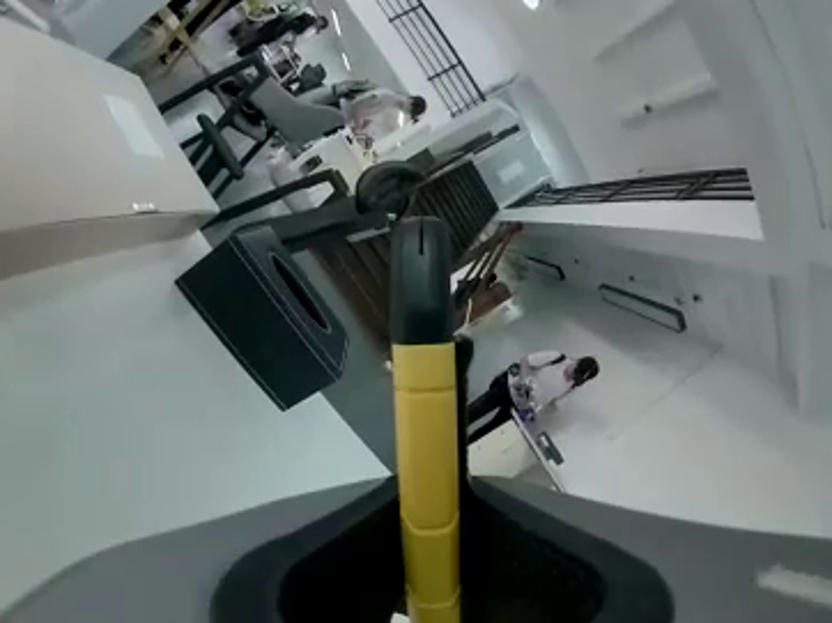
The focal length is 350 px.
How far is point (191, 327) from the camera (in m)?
0.329
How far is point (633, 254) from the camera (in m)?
3.121
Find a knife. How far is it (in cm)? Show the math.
Pixel: (424, 490)
Edges: (396, 473), (458, 471)
Span in pixels = √((458 - 396)² + (473 - 471)²) = 62 px
True span ≈ 1.4 cm
Depth = focal length × true span / span in pixels = 350 × 1.4 / 62 = 7.9 cm
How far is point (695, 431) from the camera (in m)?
2.088
